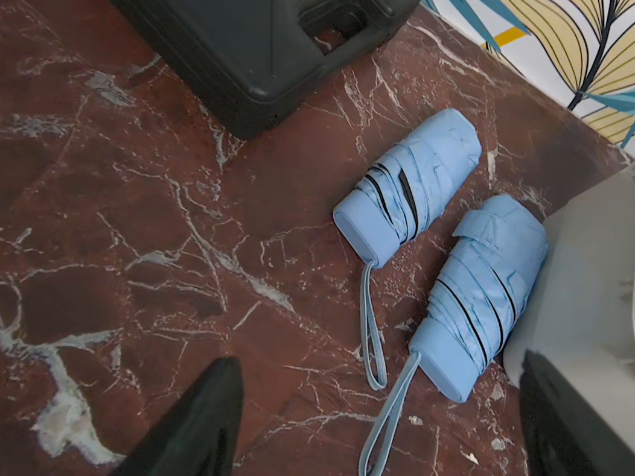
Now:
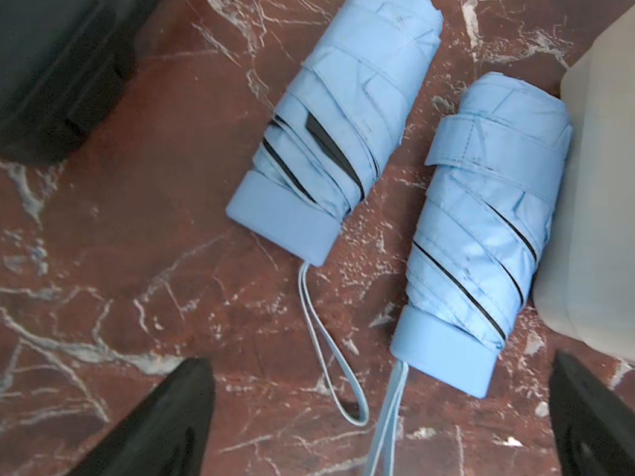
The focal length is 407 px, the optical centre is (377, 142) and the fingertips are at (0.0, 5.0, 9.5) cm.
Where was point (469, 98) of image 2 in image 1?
[488, 203]
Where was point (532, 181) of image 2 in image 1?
[521, 266]
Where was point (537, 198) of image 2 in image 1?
[522, 278]
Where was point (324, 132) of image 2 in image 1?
[407, 185]
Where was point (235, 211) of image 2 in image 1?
[342, 210]
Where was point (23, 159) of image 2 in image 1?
[231, 129]
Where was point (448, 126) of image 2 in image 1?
[472, 215]
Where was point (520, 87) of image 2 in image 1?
[521, 208]
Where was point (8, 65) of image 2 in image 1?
[282, 76]
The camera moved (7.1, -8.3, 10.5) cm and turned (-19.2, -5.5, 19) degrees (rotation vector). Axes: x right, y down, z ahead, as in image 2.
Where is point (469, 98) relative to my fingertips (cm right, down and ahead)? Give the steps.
In image 1: (488, 203)
Lens distortion: small, but non-square pixels can throw off triangulation
Depth ≈ 24.1 cm
Right of the camera ≈ 5.5 cm
Down from the camera ≈ -2.4 cm
From the fingertips = (right, down, depth) − fingertips = (5.5, -2.4, 24.1) − (0.0, 5.0, 9.5) = (5.5, -7.4, 14.6) cm
Would closing now pinch that exact spot? no
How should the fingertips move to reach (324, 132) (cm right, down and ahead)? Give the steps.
In image 1: (407, 185)
Lens distortion: small
Corrected for the turn = (407, 185) rotated by (19.2, 5.5, -19) degrees = (437, 29)
Parallax in x = 437 − 324 = 113 px
Pixels from centre = 437 − 377 = 60 px
Depth = (focal length × move right − pixels from centre × move ahead) ÷ parallax = (407 × 7.1 − 60 × 10.5) ÷ 113 = (2889.7 − 630) ÷ 113 = 2259.7 ÷ 113 = 20.0 cm
Right of the camera = (x − centre x) × depth ÷ focal length = (324 − 377) × 20.0 ÷ 407 = -2.6 cm
Down from the camera = (y − centre y) × depth ÷ focal length = (132 − 142) × 20.0 ÷ 407 = -0.5 cm
From the fingertips = (right, down, depth) − fingertips = (-2.6, -0.5, 20.0) − (0.0, 5.0, 9.5) = (-2.6, -5.5, 10.5) cm
Would closing now pinch that exact spot? no
